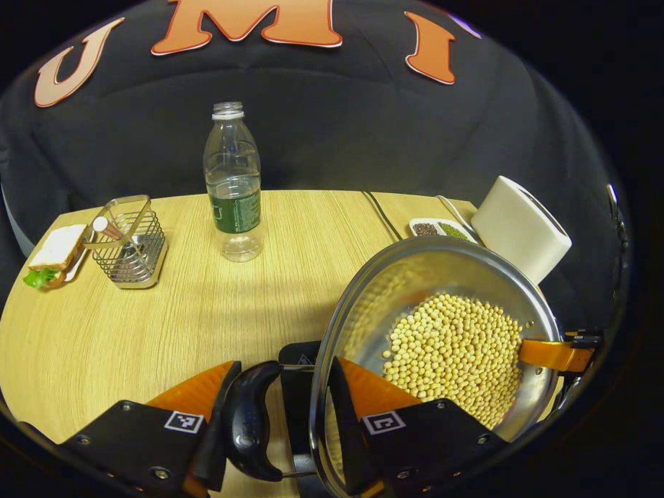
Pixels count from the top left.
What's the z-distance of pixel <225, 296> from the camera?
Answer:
Depth: 10.0 inches.
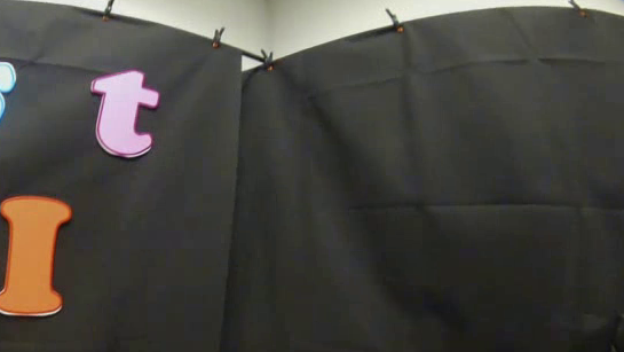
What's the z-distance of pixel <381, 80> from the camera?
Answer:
Depth: 34.2 inches.
